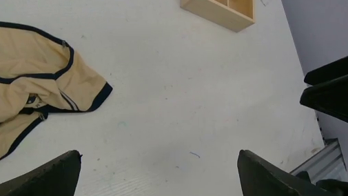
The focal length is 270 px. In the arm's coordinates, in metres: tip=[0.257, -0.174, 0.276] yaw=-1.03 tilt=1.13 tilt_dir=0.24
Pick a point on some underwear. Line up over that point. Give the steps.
Underwear: at (5, 92)
Going straight down, the gripper lands at: (64, 159)
Offset right in the image ≈ -0.079 m
Offset up in the image ≈ 0.077 m
Image right, in the arm's axes = (cos(yaw), sin(yaw)) = (cos(-1.03), sin(-1.03)) = (0.515, -0.857)
Image up, in the arm's axes = (-sin(yaw), cos(yaw)) = (0.857, 0.515)
Move = offset right × image right + offset up × image up = -0.079 × (0.515, -0.857) + 0.077 × (0.857, 0.515) = (0.025, 0.107) m
New position = tip + move = (0.257, -0.174) + (0.025, 0.107) = (0.282, -0.067) m
Distance to move = √(0.025² + 0.107²) = 0.110 m
Lined up before the move (within 0.02 m)? 0.110 ≥ 0.02, so no
